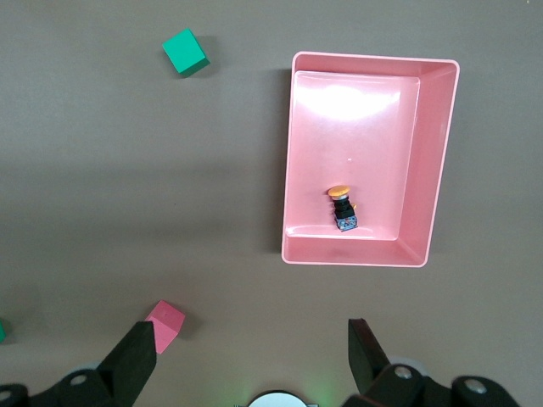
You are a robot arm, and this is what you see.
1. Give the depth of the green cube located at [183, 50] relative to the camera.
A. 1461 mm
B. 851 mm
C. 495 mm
C
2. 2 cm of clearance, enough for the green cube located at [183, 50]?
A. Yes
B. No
B
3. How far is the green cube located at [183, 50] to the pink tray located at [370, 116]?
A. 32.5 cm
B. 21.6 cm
A
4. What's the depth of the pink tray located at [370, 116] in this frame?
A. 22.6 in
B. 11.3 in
A
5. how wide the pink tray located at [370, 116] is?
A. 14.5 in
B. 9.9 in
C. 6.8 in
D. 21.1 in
B
